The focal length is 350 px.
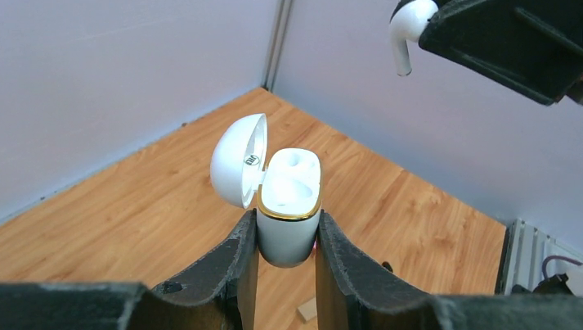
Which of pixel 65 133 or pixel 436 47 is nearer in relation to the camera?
pixel 436 47

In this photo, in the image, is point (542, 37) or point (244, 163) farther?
point (542, 37)

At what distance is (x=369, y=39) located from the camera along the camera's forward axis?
823mm

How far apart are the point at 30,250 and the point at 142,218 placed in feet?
0.52

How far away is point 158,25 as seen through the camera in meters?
0.61

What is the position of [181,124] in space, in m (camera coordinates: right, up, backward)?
(-0.244, 0.088, -0.789)

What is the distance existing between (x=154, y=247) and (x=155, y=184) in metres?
0.14

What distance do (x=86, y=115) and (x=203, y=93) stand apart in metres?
0.28

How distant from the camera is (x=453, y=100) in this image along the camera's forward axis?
78.2 cm

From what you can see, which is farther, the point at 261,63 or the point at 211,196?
the point at 261,63

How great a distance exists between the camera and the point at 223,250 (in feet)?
0.33

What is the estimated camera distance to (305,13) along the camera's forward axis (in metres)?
0.88

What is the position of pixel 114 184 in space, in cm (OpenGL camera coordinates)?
(-31.6, -3.5, -62.5)

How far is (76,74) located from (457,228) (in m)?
0.76

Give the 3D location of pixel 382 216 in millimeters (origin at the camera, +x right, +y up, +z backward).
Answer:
(186, -106, -722)

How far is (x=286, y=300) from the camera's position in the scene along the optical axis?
0.54 metres

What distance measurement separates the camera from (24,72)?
1.523ft

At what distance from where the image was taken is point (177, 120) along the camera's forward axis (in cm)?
77.6

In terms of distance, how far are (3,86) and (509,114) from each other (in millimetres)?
869

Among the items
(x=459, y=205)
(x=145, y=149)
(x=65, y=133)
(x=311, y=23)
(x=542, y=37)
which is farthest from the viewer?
(x=311, y=23)

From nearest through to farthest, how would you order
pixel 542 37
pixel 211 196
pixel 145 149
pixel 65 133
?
pixel 542 37 < pixel 65 133 < pixel 211 196 < pixel 145 149

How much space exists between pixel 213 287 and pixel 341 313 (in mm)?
27

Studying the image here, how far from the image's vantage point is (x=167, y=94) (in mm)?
713
